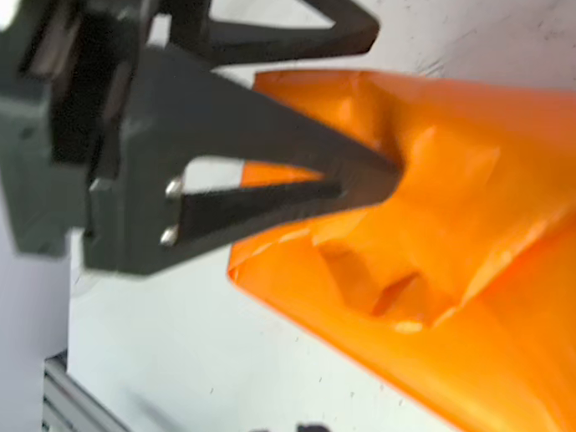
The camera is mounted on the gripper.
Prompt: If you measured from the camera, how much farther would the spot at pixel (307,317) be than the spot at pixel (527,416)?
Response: It's 1.9 in deeper.

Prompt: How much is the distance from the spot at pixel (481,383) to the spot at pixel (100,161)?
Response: Looks like 4.2 in.

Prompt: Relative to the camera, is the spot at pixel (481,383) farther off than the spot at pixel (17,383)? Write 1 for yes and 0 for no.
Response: 0

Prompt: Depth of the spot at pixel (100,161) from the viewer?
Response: Depth: 5.3 in.

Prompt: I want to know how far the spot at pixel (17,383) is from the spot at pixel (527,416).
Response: Just about 27.5 in.

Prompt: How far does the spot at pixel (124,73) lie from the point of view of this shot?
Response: Close to 5.4 in.

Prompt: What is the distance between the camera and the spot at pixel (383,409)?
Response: It's about 13.6 in away.

